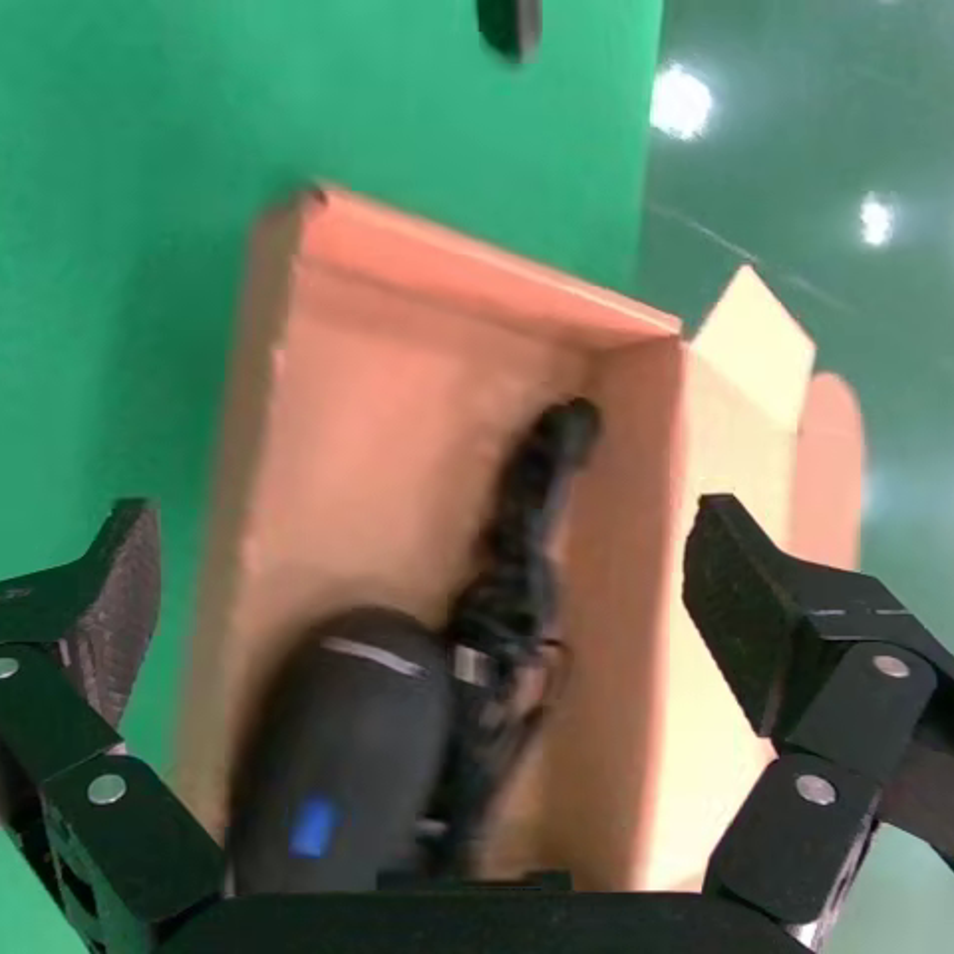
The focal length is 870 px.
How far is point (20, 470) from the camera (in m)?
0.270
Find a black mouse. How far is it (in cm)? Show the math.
Location: (340, 760)
Edges: (254, 728), (431, 794)
Span in pixels = sqrt((431 - 254)^2 + (794 - 728)^2) = 189 px
Actual span ≈ 6.6 cm
Depth = focal length * actual span / span in pixels = 870 * 6.6 / 189 = 30.4 cm
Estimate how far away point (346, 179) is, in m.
0.338
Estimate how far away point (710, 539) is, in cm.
14.2
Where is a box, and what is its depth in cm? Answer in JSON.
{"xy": [418, 336], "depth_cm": 34.9}
